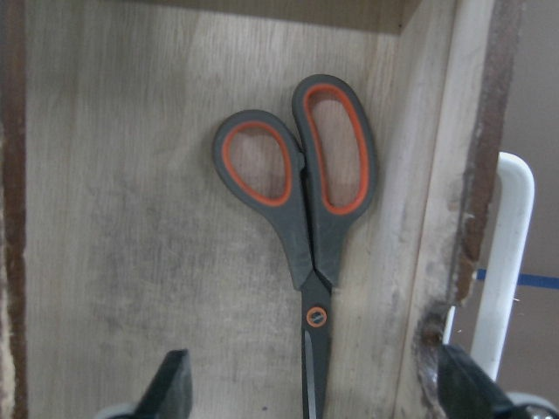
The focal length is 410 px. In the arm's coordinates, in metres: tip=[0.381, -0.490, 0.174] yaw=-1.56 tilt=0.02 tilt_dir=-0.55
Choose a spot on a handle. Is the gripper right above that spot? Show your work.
Handle: at (333, 220)
Going straight down, the gripper lands at: (304, 314)
Error right in the image ≈ 0.015 m
Error up in the image ≈ 0.049 m
Image right, in the arm's axes = (cos(yaw), sin(yaw)) = (cos(-1.56), sin(-1.56)) = (0.011, -1.000)
Image up, in the arm's axes = (-sin(yaw), cos(yaw)) = (1.000, 0.011)
Move = error right × image right + error up × image up = 0.015 × (0.011, -1.000) + 0.049 × (1.000, 0.011) = (0.049, -0.014) m
Goal = tip + move = (0.381, -0.490) + (0.049, -0.014) = (0.430, -0.504) m
Length of the move = √(0.049² + (-0.014)²) = 0.051 m
Lined up (within 0.02 m)? 0.051 ≥ 0.02, so no
